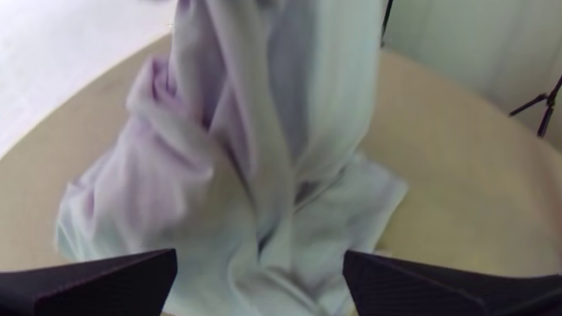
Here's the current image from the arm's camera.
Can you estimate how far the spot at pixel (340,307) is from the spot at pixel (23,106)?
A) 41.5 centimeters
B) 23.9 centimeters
A
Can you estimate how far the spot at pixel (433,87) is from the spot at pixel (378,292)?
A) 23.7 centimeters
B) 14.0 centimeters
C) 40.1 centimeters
C
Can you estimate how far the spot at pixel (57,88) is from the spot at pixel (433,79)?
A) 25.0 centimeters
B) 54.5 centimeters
B
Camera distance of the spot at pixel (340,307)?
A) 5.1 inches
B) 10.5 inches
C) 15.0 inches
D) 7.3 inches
D
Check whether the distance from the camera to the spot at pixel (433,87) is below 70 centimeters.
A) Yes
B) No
A
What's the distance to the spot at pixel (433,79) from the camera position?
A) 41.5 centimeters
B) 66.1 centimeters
A
